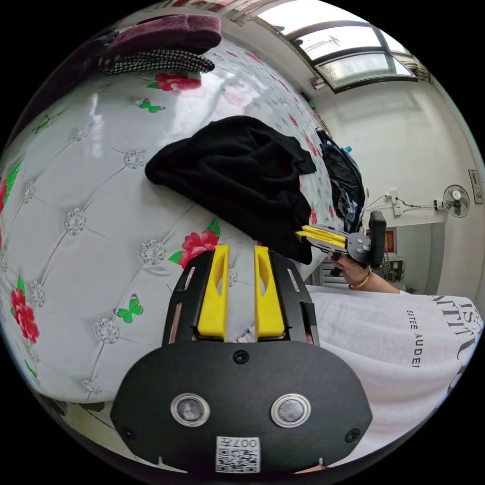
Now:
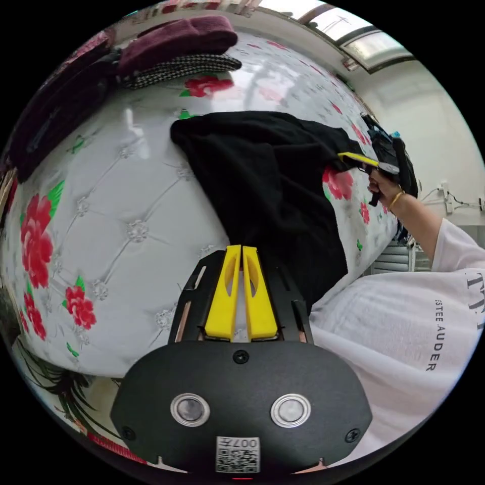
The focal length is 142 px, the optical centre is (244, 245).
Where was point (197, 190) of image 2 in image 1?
[143, 180]
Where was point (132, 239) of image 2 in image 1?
[68, 231]
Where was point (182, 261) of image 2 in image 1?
[120, 258]
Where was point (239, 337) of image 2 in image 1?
hidden
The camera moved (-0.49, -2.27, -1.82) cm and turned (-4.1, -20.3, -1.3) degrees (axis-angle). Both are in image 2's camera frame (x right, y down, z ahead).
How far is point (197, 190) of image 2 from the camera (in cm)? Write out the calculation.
Match in image 1: (143, 180)
Lens distortion: too large to triangulate
Depth ≈ 22.3 cm
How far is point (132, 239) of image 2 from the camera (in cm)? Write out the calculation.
Match in image 1: (68, 231)
Lens distortion: too large to triangulate
Depth ≈ 18.4 cm
